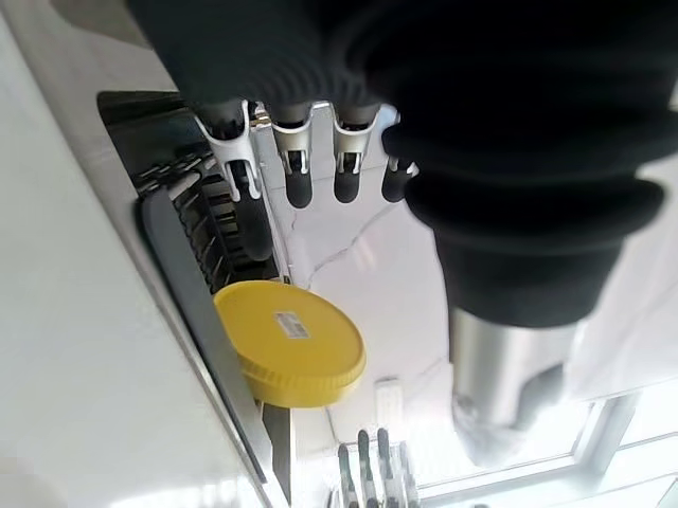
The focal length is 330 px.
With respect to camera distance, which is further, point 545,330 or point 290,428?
point 290,428

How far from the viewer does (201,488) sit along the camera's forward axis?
0.168 meters

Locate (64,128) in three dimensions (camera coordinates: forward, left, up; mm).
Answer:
(114, 96, 49)

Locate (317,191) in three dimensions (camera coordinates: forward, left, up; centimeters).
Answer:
(64.0, 5.2, 15.7)

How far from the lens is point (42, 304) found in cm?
9.5

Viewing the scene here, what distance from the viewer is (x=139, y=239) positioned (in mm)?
144

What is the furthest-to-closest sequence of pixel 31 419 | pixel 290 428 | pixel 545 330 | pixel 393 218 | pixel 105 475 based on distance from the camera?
pixel 393 218, pixel 290 428, pixel 105 475, pixel 31 419, pixel 545 330

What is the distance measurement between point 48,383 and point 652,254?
1.084 m

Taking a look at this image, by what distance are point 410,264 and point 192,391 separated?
2.048ft

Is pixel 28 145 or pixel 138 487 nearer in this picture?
pixel 28 145

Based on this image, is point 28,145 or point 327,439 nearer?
point 28,145

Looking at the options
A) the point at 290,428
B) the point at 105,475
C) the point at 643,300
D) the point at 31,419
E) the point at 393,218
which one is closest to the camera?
the point at 31,419

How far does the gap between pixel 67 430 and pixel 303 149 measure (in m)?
0.127

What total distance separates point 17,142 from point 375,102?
105 millimetres

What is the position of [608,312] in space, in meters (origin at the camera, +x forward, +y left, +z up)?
(0.872, -0.703, -0.110)

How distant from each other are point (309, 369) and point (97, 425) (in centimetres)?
22.2

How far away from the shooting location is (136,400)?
0.130 m

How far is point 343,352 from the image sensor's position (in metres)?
0.368

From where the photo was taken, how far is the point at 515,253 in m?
0.055

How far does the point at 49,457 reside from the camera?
94 millimetres

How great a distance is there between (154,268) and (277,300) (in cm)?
26.6

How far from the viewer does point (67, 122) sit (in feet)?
0.380

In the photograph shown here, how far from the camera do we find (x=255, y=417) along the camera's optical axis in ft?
0.789
